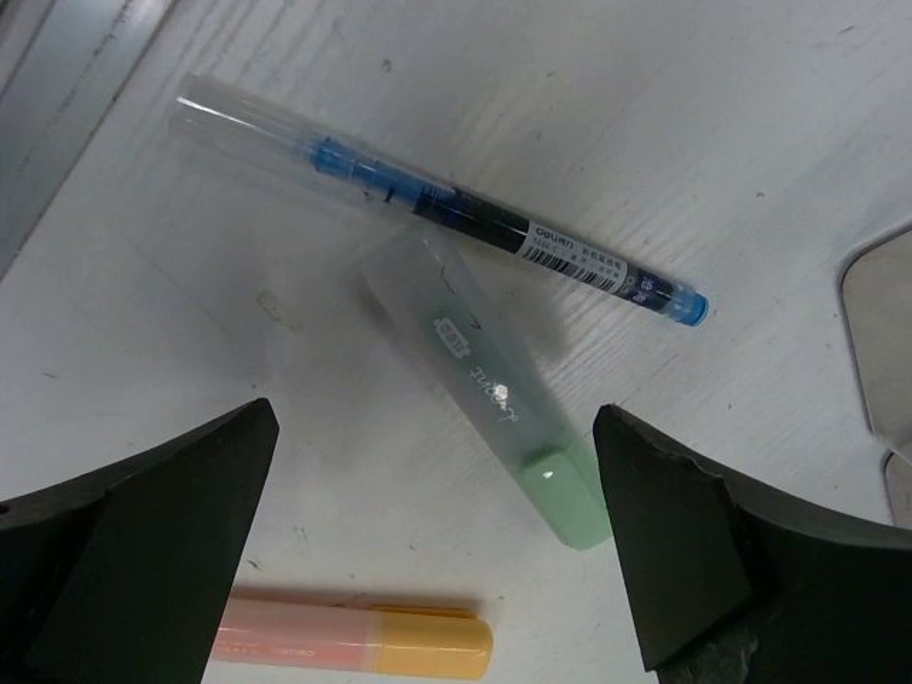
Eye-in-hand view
Is the gripper's aim off the green highlighter at [416, 274] by no more than 20 millimeters? (Y/N) N
Find the left/right offset of the orange highlighter at [419, 641] relative to the tips of the gripper. left: 6 millimeters
Is the gripper currently to the right of the blue pen at [225, 117], so that it must move left? (Y/N) Y
